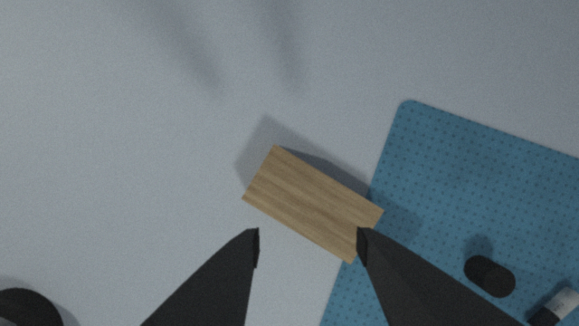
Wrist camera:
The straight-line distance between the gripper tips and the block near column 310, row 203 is 8.3 centimeters.
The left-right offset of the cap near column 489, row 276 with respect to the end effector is 16.0 centimeters right.
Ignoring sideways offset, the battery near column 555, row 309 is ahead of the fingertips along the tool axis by 8.3 centimeters.
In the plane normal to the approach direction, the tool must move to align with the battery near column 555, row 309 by 23.3 centimeters right and 11.2 centimeters down.
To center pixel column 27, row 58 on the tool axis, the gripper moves 25.2 centimeters left and 11.2 centimeters up.
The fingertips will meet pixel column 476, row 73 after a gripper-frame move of 16.5 centimeters right, 9.9 centimeters up and 13.2 centimeters forward.
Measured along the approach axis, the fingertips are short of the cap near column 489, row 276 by 7.4 centimeters.
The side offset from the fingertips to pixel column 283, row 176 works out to 1.4 centimeters left.
